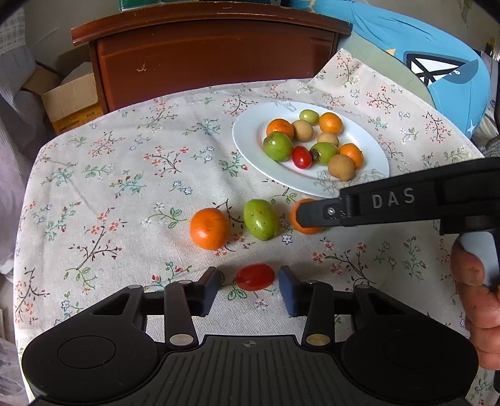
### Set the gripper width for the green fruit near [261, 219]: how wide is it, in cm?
2.6 cm.

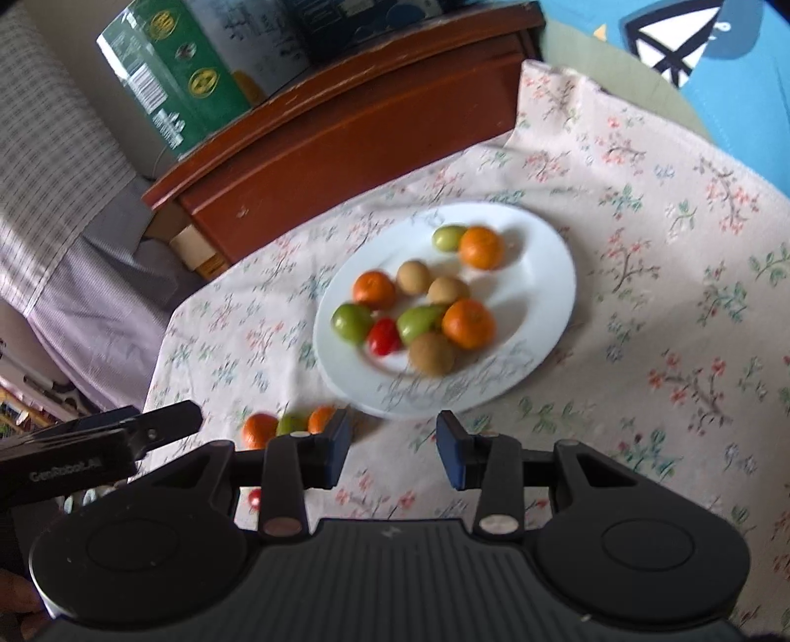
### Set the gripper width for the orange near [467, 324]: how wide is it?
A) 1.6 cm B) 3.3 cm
B

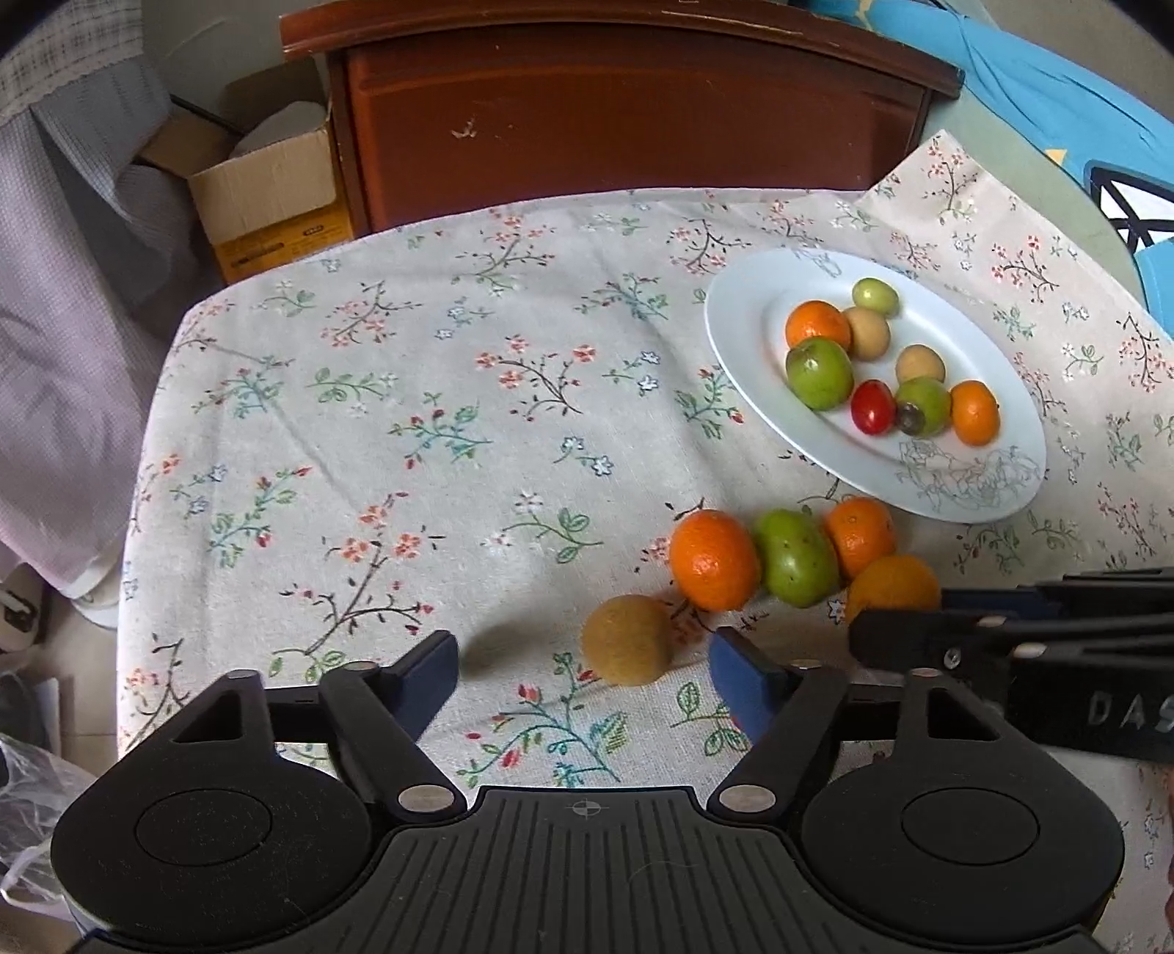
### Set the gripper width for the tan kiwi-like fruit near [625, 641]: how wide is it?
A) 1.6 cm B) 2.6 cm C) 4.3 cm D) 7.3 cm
B

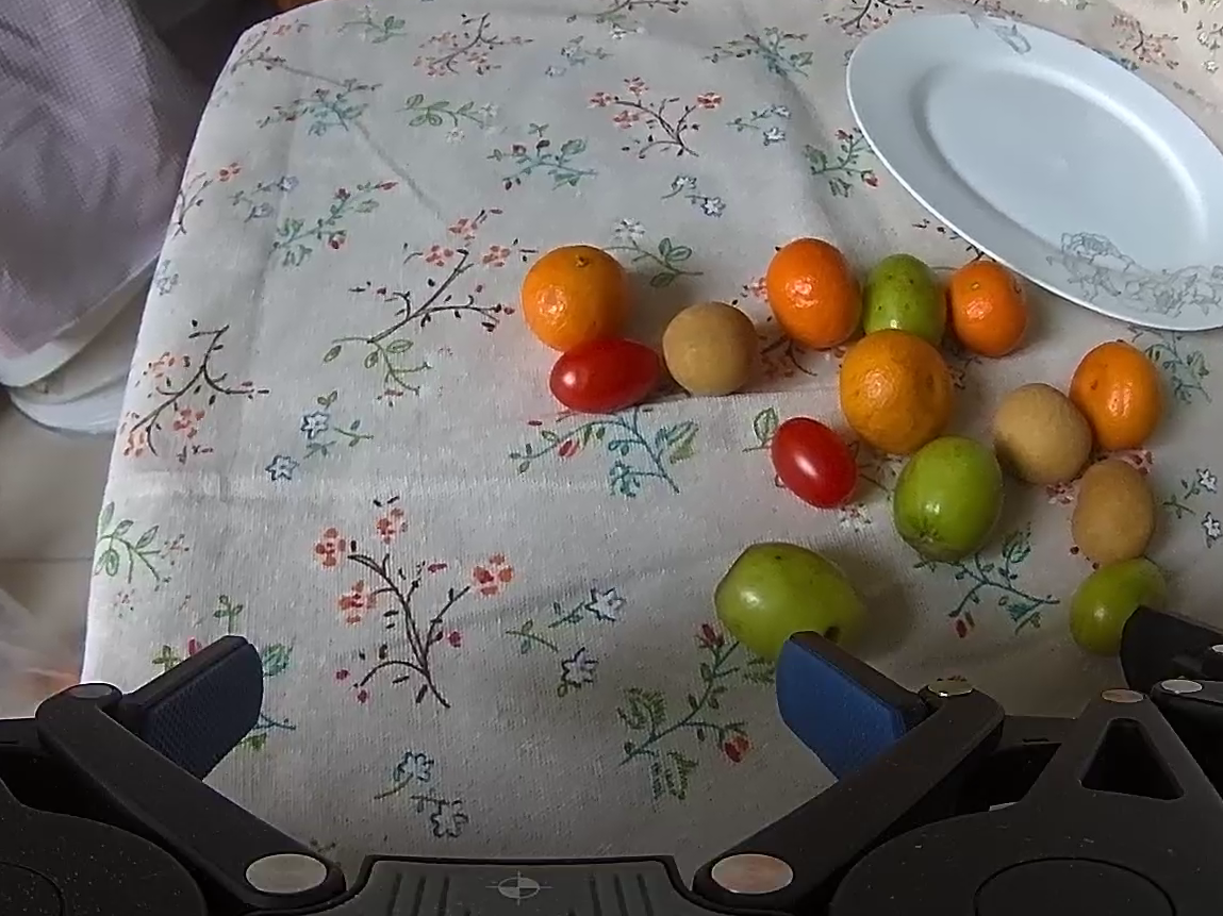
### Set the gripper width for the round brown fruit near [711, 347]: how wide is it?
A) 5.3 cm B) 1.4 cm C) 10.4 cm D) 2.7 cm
D

